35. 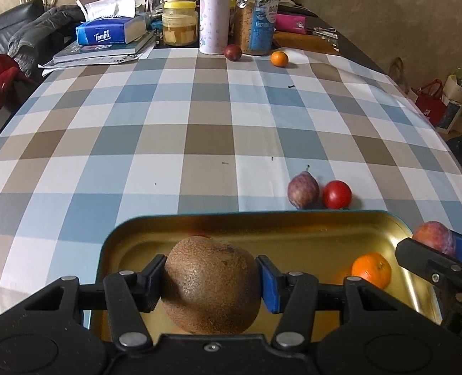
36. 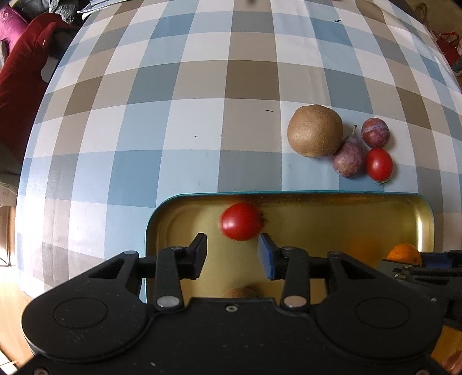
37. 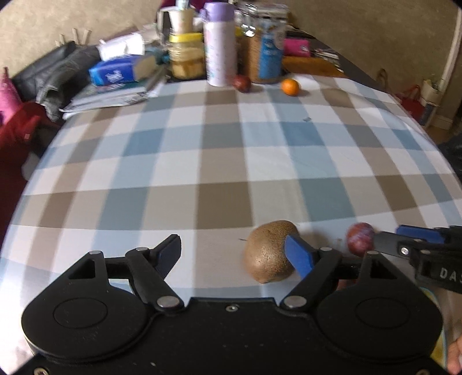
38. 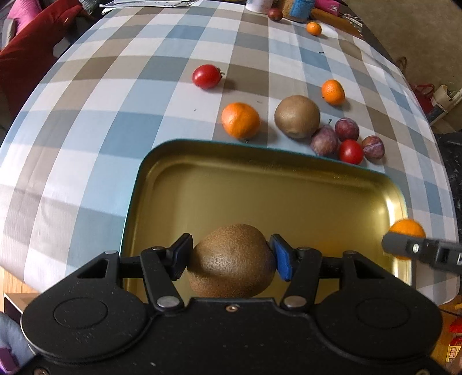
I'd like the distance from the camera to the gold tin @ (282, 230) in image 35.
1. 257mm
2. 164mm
1
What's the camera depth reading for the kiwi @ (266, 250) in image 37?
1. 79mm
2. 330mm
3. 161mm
3
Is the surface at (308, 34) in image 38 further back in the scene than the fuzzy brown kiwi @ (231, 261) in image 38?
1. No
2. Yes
2
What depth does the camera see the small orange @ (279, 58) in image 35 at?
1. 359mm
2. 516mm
2
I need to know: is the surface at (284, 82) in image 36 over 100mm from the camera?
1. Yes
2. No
1
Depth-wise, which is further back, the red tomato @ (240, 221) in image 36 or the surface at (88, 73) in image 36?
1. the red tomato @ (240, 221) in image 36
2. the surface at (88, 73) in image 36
2
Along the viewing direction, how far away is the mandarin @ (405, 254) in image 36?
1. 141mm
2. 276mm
1
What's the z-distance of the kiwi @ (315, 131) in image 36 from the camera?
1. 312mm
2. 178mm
2
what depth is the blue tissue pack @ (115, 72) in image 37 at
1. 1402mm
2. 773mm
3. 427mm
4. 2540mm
3
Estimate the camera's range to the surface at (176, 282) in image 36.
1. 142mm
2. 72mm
2
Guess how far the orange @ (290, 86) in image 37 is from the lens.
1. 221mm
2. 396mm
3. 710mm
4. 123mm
2
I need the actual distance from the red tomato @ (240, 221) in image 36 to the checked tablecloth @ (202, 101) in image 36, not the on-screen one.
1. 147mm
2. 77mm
1
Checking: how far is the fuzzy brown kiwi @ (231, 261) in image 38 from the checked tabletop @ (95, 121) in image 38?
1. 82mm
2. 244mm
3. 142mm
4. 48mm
2
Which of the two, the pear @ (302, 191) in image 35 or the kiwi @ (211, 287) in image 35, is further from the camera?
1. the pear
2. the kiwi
1
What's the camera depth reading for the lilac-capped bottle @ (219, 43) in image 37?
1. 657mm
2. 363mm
2
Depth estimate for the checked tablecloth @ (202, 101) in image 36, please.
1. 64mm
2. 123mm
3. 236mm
3
